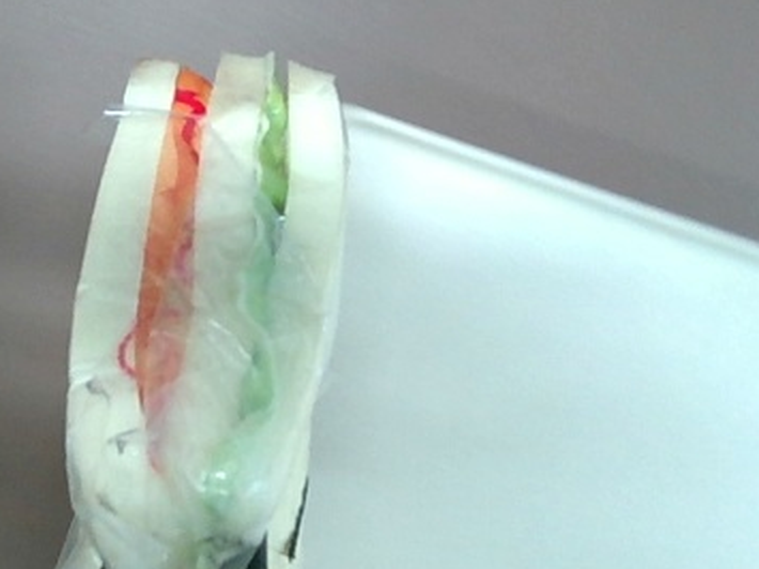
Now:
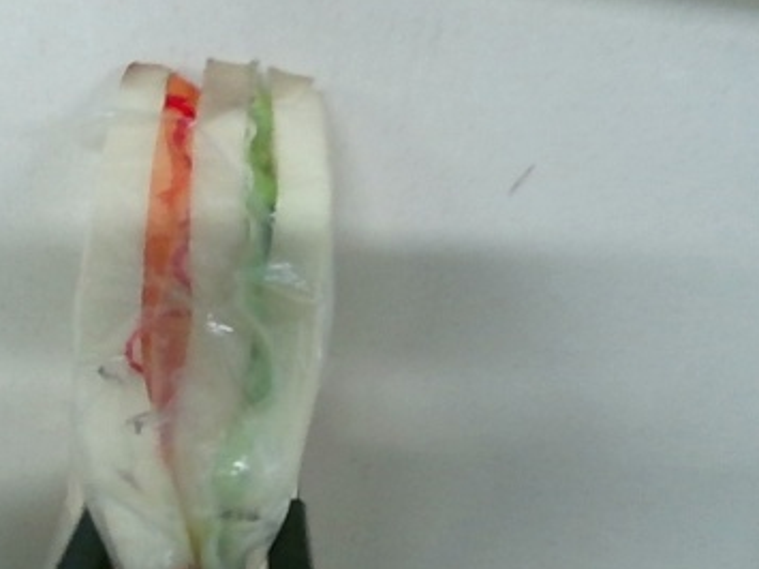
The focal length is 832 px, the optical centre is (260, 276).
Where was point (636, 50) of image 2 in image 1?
out of view
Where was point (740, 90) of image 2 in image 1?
out of view
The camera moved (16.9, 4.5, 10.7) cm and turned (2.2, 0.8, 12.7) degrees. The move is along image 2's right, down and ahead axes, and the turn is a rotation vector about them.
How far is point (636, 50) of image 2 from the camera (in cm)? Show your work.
Match in image 1: out of view, so can't triangulate
Depth ≈ 21.5 cm
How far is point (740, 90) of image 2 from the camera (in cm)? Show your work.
Match in image 1: out of view, so can't triangulate
Depth ≈ 22.0 cm
